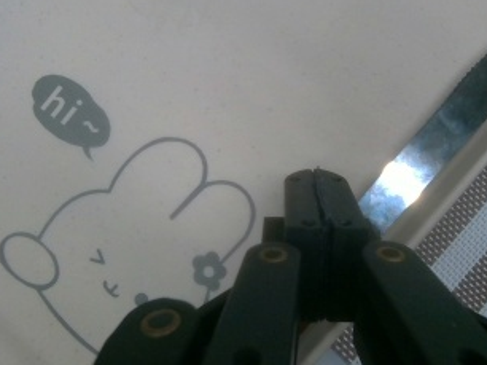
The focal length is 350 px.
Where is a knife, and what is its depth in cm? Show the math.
Location: (484, 86)
Edges: (447, 98), (479, 127)
Span in the image = sqrt((479 - 447)^2 + (127 - 98)^2) = 43 px
Real span ≈ 1.6 cm
Depth = focal length * real span / span in the image = 350 * 1.6 / 43 = 13.0 cm
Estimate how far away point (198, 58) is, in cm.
12.5
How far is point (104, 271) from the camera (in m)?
0.12
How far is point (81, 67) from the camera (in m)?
0.12
